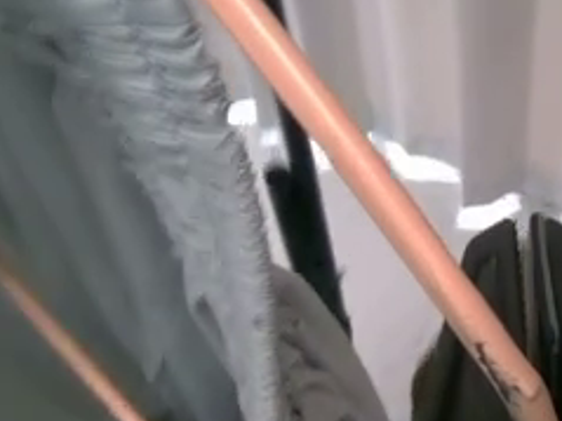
Pixel (476, 36) is how far from the camera? -> 1.29 meters
Depth to pixel (490, 27), please. -> 1.26 meters
in the picture how much farther away pixel (464, 189) is than pixel (513, 90) -> 0.21 meters
Estimate the distance between the camera and pixel (480, 121). -> 1.41 meters
Along the viewing direction, how far away is pixel (473, 186)? -> 1.53 meters
Less than 0.9 meters between the lens and pixel (443, 27)? True or false? -> false
